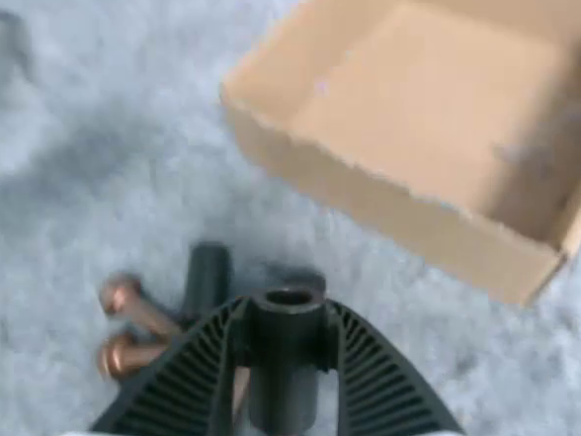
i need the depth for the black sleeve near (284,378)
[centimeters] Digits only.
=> 10.8
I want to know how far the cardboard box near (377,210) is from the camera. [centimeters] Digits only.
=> 19.1
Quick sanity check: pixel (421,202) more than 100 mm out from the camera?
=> yes
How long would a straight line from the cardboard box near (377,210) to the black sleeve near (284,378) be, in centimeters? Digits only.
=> 10.1
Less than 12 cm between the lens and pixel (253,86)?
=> no
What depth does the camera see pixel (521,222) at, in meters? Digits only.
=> 0.201
